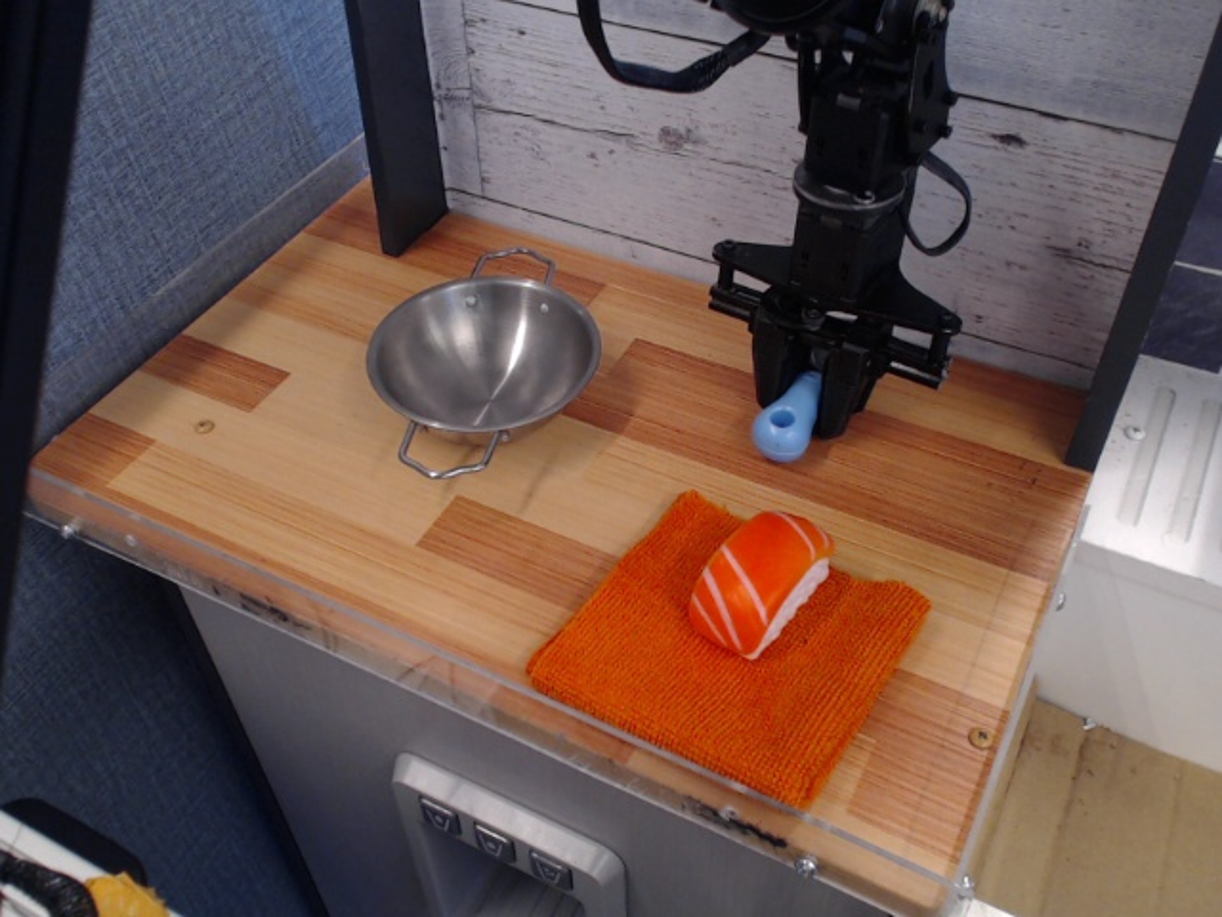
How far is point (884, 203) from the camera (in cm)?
41.0
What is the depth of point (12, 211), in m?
0.147
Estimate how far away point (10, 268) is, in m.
0.150
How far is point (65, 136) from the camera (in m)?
0.149
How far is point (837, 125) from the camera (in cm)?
40.0
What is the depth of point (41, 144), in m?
0.147
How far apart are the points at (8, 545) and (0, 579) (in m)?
0.005
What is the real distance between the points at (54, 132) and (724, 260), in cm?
34.4
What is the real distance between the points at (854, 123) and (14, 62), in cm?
30.7
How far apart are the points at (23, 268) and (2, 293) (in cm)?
0.4
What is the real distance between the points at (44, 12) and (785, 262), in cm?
35.2
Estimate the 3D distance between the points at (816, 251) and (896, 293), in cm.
3.8
